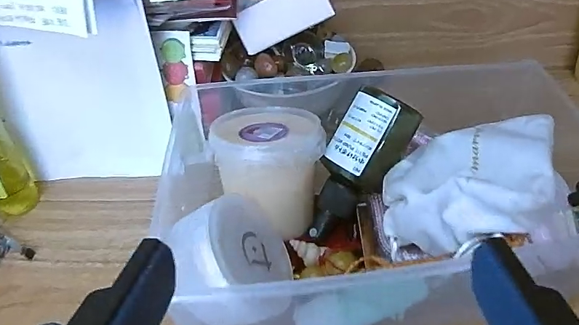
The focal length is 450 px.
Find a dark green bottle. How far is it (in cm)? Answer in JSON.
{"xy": [374, 133], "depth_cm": 24.6}
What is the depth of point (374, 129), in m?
0.247
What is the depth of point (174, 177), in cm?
23.0
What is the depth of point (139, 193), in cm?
31.3
